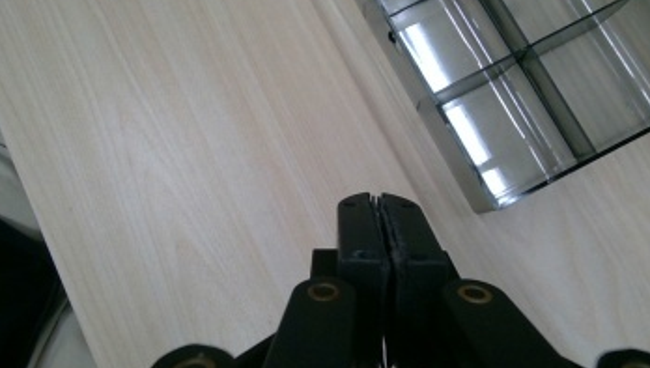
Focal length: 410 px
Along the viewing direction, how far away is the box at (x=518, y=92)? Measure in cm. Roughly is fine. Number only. 22
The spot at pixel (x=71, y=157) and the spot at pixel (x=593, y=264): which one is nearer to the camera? spot at pixel (x=593, y=264)
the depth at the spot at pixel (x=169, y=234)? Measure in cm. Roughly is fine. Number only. 22
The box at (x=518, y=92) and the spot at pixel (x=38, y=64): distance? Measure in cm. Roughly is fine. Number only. 28
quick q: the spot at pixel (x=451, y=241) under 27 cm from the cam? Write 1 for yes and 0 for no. 1
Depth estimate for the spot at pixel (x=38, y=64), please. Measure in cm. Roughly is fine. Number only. 25
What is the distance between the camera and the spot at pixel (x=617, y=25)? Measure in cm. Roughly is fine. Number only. 22
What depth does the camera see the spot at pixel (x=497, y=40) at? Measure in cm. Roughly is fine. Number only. 23
